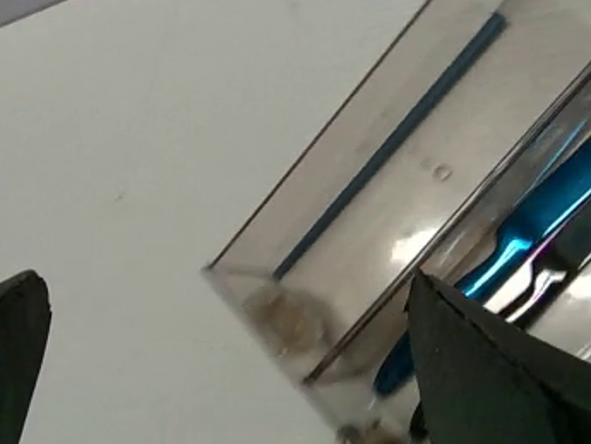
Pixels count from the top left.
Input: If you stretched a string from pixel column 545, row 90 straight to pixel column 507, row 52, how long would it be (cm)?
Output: Somewhere around 2.9 centimeters.
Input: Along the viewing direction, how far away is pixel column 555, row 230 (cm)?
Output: Pixel column 555, row 230 sits about 32.6 centimeters away.
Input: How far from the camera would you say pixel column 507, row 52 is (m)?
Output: Pixel column 507, row 52 sits about 0.351 meters away.
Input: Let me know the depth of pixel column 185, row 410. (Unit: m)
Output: About 0.415 meters from the camera.
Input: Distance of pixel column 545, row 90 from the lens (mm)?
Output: It's about 339 millimeters away.
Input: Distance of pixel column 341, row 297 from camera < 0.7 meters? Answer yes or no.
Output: Yes.
